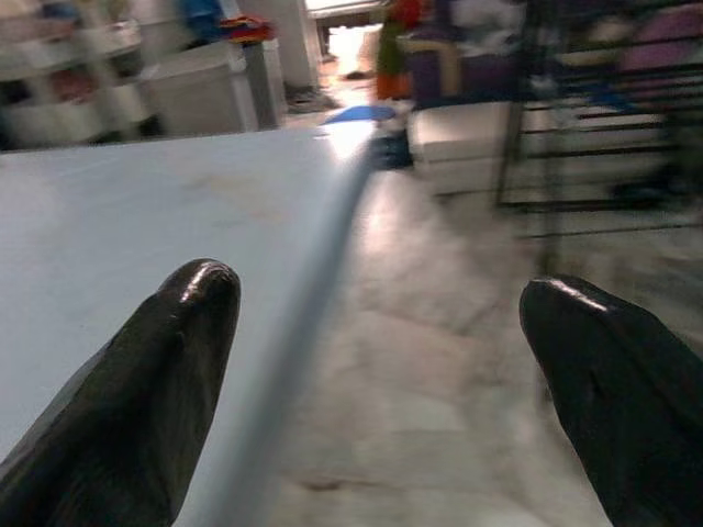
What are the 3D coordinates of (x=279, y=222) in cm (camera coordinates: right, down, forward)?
(-4.7, -2.6, 27.3)

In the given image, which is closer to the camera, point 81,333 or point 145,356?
point 145,356

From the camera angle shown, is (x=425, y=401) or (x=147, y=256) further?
(x=425, y=401)

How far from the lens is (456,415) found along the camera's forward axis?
0.96 m

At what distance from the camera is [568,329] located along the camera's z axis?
0.08m

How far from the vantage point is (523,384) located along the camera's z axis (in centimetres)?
100.5

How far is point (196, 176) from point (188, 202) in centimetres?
4.5

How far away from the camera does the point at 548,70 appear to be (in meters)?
0.92

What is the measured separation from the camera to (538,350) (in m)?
0.10

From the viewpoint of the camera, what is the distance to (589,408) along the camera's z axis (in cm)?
7.6

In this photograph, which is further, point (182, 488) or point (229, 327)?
point (229, 327)

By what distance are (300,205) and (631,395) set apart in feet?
0.79

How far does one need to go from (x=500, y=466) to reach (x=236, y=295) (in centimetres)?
91.2

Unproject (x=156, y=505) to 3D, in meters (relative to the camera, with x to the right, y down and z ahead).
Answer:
(-0.029, 0.035, 0.064)

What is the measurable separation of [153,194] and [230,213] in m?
0.09

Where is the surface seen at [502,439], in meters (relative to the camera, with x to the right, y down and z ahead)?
(0.300, 0.358, 0.907)

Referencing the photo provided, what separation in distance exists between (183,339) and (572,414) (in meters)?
0.07

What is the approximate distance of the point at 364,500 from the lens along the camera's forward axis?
0.85m

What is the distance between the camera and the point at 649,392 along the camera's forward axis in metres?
0.06

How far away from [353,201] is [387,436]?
0.77m

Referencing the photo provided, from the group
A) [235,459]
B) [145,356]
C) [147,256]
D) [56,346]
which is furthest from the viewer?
[147,256]

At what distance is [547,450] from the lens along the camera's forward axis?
34.61 inches

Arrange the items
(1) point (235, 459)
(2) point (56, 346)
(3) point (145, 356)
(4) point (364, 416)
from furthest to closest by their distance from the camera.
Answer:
(4) point (364, 416) → (2) point (56, 346) → (1) point (235, 459) → (3) point (145, 356)
